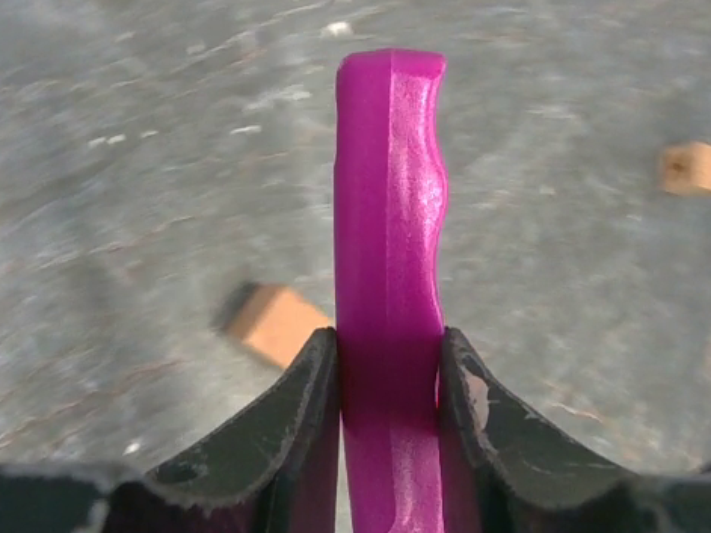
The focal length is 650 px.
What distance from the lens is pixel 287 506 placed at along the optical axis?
0.215ft

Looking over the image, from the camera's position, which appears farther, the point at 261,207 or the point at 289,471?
the point at 261,207

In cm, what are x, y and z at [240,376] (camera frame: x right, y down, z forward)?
(-5.3, 5.1, 30.9)

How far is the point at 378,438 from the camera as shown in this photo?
13.7 cm

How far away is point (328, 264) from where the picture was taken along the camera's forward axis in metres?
0.33

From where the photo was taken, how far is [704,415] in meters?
0.47

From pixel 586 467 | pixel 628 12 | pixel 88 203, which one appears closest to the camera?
pixel 586 467

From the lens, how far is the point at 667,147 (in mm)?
441

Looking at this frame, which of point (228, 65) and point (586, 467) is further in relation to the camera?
point (228, 65)

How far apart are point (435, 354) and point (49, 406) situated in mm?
201

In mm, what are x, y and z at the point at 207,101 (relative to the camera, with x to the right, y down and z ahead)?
(-67, -75, 302)

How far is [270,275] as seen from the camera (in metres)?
0.32

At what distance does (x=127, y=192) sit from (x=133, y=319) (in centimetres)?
5.5

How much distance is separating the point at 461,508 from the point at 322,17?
286 mm

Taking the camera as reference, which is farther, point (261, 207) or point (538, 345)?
point (538, 345)

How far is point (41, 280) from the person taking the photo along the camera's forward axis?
272 mm

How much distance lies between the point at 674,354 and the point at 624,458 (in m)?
0.08

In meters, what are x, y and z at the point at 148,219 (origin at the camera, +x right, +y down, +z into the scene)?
(-0.090, -0.021, 0.291)

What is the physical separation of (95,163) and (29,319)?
0.226 ft

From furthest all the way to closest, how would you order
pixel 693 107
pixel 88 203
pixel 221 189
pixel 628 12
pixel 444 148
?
pixel 693 107 → pixel 628 12 → pixel 444 148 → pixel 221 189 → pixel 88 203

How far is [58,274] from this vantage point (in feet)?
0.90

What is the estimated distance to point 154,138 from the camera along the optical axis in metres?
0.29

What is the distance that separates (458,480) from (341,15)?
0.940 feet
